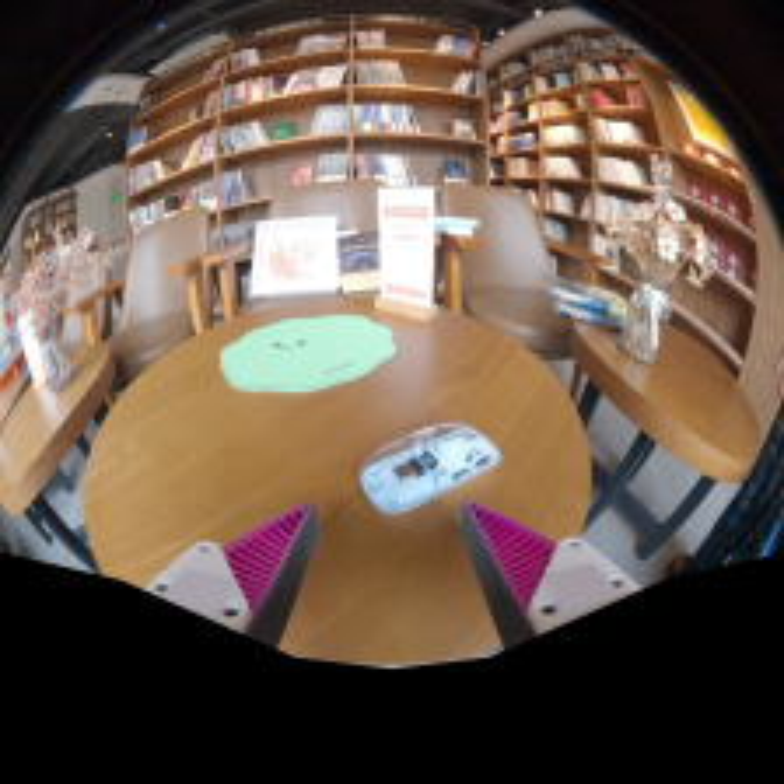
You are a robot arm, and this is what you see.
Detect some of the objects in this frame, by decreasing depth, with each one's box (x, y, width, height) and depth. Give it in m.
book: [290, 164, 22, 22]; 1.655 m
book: [441, 158, 28, 24]; 1.655 m
book: [315, 154, 31, 28]; 1.514 m
brown leather chair: [438, 182, 132, 178]; 1.091 m
book: [340, 231, 42, 63]; 0.952 m
white framed picture: [252, 217, 88, 81]; 0.936 m
brown leather chair: [70, 206, 140, 179]; 0.924 m
white sign stand: [374, 189, 64, 133]; 0.426 m
green mouse pad: [220, 315, 176, 77]; 0.395 m

